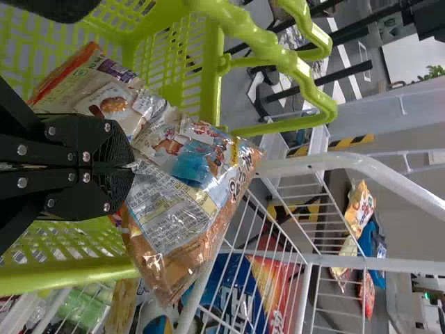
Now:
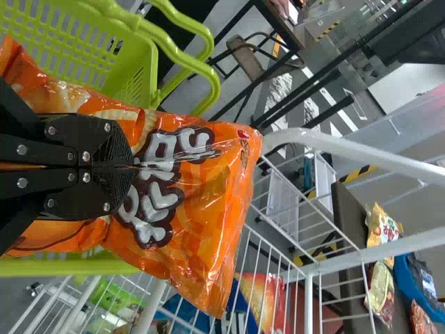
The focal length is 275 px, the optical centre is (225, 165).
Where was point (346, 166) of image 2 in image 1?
[342, 132]
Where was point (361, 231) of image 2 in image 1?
[341, 200]
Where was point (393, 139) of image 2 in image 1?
[397, 116]
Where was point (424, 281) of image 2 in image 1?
[379, 253]
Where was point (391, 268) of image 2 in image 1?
[357, 239]
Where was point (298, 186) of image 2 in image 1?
[289, 139]
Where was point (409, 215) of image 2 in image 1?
[386, 194]
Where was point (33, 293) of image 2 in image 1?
hidden
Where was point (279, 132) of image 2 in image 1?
[345, 156]
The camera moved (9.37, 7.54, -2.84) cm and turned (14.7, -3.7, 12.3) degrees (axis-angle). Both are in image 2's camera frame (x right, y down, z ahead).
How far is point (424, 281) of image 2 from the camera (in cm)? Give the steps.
In image 1: (379, 253)
Lens distortion: small
Corrected for the turn = (379, 253) rotated by (-14.7, 3.7, -12.3) degrees = (449, 300)
Parallax in x = 449 - 424 = 25 px
Pixels from centre = 449 - 225 = 224 px
Depth = (focal length * move right - pixels from centre * move ahead) / parallax = (275 * 9.37 - 224 * (-2.84)) / 25 = (2576.75 - (-636.16)) / 25 = 3212.91 / 25 = 128.5 cm
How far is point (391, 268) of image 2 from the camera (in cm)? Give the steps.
In image 1: (357, 239)
Lens distortion: small
Corrected for the turn = (357, 239) rotated by (-14.7, 3.7, -12.3) degrees = (417, 288)
Parallax in x = 417 - 391 = 26 px
Pixels from centre = 417 - 225 = 192 px
Depth = (focal length * move right - pixels from centre * move ahead) / parallax = (275 * 9.37 - 192 * (-2.84)) / 26 = (2576.75 - (-545.28)) / 26 = 3122.03 / 26 = 120.1 cm
